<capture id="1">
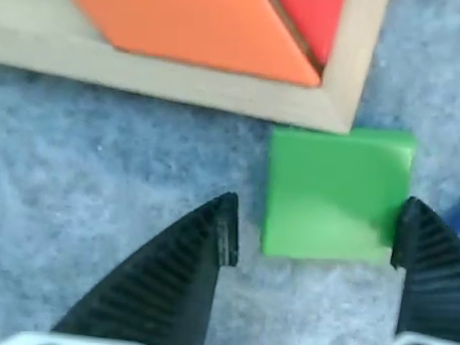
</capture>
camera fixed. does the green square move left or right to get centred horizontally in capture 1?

left

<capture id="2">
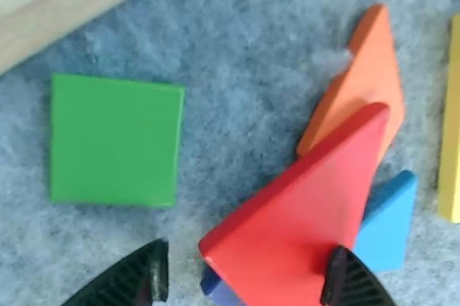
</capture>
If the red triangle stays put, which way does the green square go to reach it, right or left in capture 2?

right

